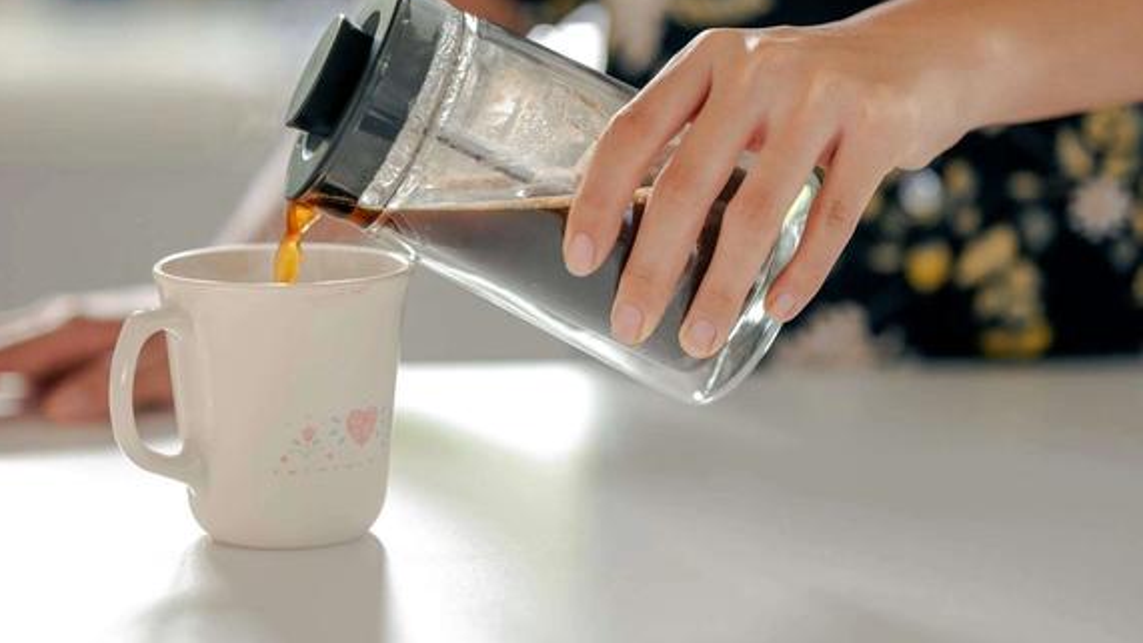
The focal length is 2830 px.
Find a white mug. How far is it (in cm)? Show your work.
Pixel: (275, 389)
Edge pixels: (271, 249), (275, 545)
Size in the image = sqrt((275 - 271)^2 + (545 - 249)^2) = 296 px
True size: about 9.8 cm
Distance = focal length * true size / size in the image = 2830 * 9.8 / 296 = 93.7 cm
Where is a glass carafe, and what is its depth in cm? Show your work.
Pixel: (495, 175)
Edge pixels: (319, 47), (755, 363)
Size in the image = sqrt((755 - 319)^2 + (363 - 47)^2) = 538 px
True size: about 17.4 cm
Distance = focal length * true size / size in the image = 2830 * 17.4 / 538 = 91.5 cm
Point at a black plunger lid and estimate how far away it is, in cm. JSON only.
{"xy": [351, 101], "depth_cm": 87.1}
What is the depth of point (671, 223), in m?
0.886
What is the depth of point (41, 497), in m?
1.012
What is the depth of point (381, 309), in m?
0.942
